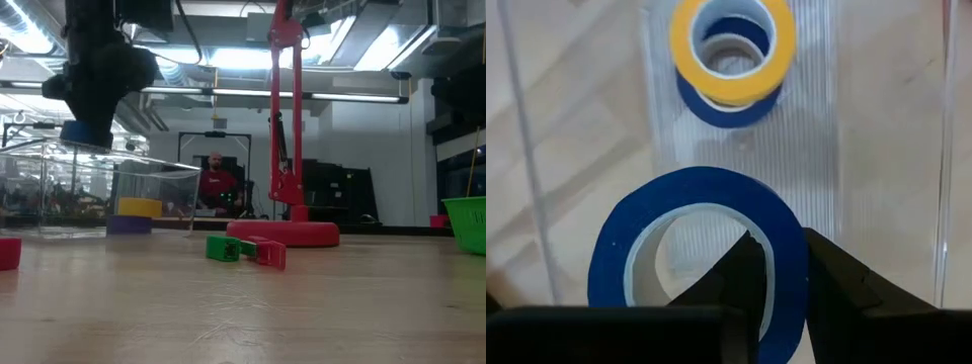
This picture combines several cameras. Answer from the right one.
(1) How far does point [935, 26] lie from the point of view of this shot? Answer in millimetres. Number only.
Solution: 200
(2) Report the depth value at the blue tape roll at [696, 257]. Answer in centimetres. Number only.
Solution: 24.0
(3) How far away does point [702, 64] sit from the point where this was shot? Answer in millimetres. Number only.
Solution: 164
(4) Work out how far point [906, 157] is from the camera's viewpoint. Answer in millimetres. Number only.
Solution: 216
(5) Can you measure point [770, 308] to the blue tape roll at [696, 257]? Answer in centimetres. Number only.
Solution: 15.7
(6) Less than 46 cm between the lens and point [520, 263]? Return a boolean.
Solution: True
